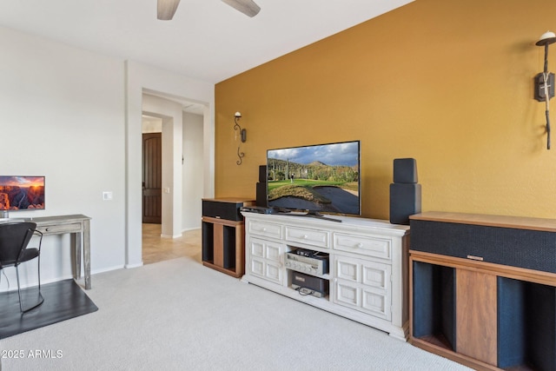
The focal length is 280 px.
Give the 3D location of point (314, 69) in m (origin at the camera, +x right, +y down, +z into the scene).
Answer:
(0.44, -1.38, 3.34)

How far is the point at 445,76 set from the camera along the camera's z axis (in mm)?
2395

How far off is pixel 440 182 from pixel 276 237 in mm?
1655

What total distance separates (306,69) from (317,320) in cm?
276

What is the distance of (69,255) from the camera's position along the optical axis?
3.48 m

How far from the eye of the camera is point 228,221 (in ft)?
11.9

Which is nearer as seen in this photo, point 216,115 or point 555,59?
point 555,59

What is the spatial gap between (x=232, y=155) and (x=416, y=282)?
3.23 meters

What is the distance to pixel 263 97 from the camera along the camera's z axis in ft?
13.1

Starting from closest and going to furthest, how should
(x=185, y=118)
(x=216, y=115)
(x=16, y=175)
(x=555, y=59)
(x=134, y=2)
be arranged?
(x=555, y=59)
(x=134, y=2)
(x=16, y=175)
(x=216, y=115)
(x=185, y=118)

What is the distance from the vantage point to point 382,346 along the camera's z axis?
6.71 feet

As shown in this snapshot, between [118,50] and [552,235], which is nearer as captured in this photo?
[552,235]

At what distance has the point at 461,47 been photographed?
2.31 meters

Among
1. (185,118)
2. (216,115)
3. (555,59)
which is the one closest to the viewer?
(555,59)

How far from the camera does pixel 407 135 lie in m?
2.62

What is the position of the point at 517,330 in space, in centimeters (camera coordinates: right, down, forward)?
(152, 92, 178)

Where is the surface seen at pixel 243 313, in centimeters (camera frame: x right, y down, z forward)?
(-31, 116, 256)

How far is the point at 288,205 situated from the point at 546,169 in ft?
7.02

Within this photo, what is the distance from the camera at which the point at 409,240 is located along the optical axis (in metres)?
2.19

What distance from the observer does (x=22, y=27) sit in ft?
9.93

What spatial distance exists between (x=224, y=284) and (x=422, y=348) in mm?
2093

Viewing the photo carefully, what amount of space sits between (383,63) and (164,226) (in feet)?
17.7

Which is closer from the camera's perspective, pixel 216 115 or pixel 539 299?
pixel 539 299
